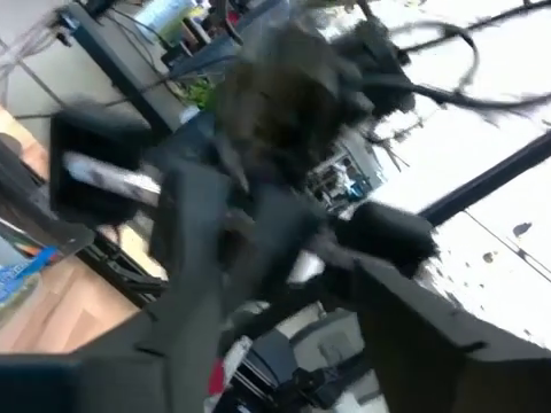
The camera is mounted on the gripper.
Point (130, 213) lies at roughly 0.191 m from the camera.
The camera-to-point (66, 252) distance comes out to 0.557 m.
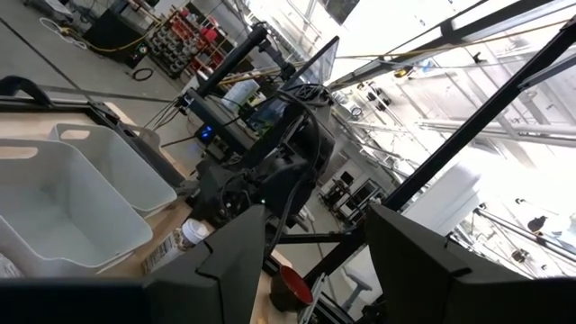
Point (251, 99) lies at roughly 1.470 m from the camera.
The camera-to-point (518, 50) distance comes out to 2.658 m.
